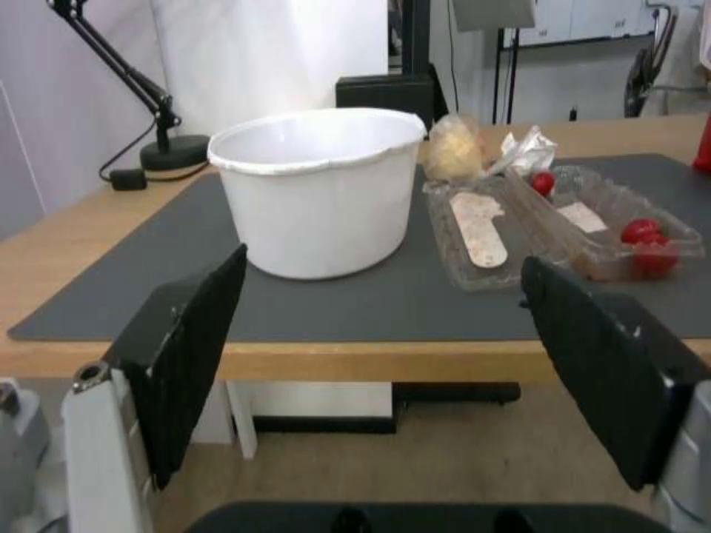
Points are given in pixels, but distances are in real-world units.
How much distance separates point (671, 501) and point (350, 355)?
8.86 inches

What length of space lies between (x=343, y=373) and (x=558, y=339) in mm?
208

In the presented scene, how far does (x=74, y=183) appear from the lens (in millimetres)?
949

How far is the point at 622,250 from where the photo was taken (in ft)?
1.008

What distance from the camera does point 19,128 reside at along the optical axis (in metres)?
0.903

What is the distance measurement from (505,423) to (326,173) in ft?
3.824

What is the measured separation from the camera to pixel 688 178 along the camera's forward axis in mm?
497

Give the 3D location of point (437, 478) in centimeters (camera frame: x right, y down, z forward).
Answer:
(25.5, 48.8, 110.4)

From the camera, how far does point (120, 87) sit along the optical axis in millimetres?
865

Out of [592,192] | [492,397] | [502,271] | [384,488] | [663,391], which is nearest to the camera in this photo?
[663,391]

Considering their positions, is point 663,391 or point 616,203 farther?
point 616,203

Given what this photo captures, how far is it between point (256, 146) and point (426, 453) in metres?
0.989

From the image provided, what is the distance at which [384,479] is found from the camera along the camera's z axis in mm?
1116

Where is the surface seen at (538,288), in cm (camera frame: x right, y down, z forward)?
(5.9, 0.5, 11.6)

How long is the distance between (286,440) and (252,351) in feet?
3.433

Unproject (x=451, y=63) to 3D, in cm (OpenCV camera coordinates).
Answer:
(82.3, -130.9, 304.7)

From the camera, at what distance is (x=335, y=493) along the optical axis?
1098 mm

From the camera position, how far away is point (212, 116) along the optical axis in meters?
0.909

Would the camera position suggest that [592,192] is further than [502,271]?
Yes

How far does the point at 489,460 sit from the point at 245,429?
80.1cm

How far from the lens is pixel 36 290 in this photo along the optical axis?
1.178ft

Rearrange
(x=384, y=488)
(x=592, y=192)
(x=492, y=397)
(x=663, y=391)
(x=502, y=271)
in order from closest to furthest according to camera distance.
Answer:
(x=663, y=391) → (x=502, y=271) → (x=592, y=192) → (x=384, y=488) → (x=492, y=397)

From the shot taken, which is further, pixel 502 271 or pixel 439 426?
pixel 439 426
